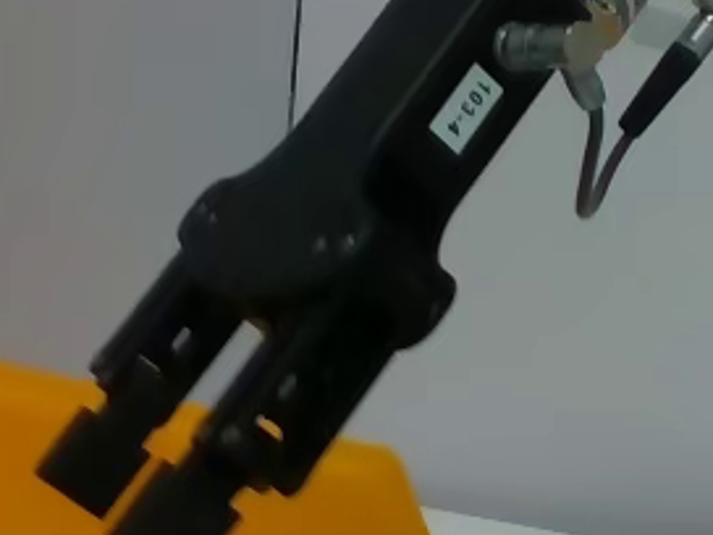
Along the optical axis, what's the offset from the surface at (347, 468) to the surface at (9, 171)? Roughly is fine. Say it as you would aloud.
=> Fourteen centimetres.
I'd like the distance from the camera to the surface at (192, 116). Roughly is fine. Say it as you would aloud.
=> Seventy-seven centimetres.
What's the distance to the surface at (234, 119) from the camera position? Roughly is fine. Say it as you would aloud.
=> Eighty-one centimetres.
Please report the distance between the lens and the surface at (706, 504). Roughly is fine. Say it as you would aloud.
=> Eighty-two centimetres.
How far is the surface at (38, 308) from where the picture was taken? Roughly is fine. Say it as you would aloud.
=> Sixty-seven centimetres.
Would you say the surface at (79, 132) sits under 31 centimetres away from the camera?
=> No.
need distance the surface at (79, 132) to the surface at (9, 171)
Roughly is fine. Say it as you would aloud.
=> Five centimetres.
